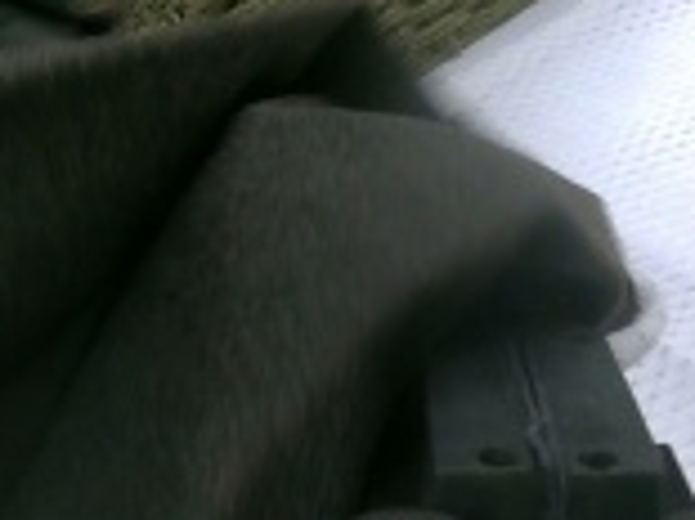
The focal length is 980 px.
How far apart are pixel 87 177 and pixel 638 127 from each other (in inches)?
10.30

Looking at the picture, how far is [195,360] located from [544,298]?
1.88 inches

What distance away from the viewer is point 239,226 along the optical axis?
10.4cm

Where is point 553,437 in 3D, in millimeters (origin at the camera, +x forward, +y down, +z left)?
(85, 16, -18)

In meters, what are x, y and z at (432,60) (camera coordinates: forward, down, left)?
(0.388, -0.078, -0.034)

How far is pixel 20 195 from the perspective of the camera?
0.10 metres

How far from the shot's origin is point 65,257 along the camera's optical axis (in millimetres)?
105

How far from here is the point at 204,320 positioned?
98 millimetres

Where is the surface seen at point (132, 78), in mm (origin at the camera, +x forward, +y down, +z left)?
(108, -19, 23)

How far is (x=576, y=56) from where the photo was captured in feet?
1.21

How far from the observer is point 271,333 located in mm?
96

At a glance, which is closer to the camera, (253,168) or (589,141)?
(253,168)

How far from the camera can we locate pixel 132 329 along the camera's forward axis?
0.340 feet

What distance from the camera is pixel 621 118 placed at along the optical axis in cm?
33.5

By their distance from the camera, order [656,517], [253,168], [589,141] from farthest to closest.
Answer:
[589,141], [253,168], [656,517]

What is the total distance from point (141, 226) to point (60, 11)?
80 millimetres

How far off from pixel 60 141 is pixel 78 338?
25mm

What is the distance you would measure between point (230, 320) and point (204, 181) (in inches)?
0.83

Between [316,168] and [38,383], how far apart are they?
4.0 cm

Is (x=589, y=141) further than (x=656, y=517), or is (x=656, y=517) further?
(x=589, y=141)

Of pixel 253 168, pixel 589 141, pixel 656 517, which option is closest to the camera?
pixel 656 517

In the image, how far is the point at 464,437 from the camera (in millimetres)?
85
